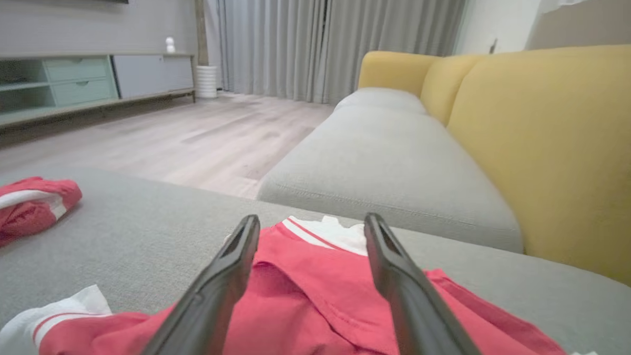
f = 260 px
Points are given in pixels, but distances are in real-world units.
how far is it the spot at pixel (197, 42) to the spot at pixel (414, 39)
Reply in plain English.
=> They're about 2.51 m apart.
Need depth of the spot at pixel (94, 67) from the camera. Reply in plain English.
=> 1.79 m.
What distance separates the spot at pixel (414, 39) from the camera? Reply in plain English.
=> I'd say 3.09 m.
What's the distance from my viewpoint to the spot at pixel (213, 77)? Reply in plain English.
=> Around 3.09 m.
